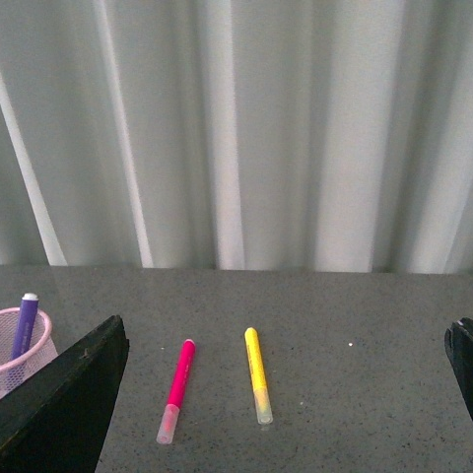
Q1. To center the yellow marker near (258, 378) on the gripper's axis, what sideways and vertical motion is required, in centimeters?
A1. 0.2 to the right and 28.0 down

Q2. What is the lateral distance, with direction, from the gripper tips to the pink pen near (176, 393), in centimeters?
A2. 8.7 to the left

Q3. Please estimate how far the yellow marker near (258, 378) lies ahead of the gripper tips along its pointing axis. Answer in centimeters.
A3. 22.4

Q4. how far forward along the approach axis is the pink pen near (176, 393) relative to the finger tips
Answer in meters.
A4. 0.207

